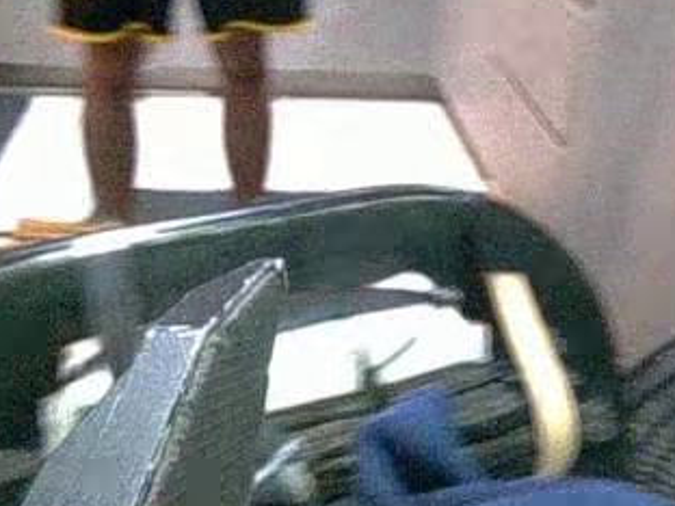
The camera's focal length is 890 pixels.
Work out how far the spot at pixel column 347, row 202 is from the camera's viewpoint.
16.0in
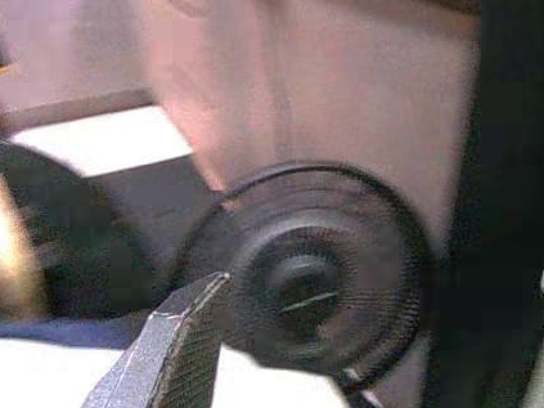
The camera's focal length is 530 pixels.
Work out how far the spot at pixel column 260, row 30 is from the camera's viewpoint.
36.9in
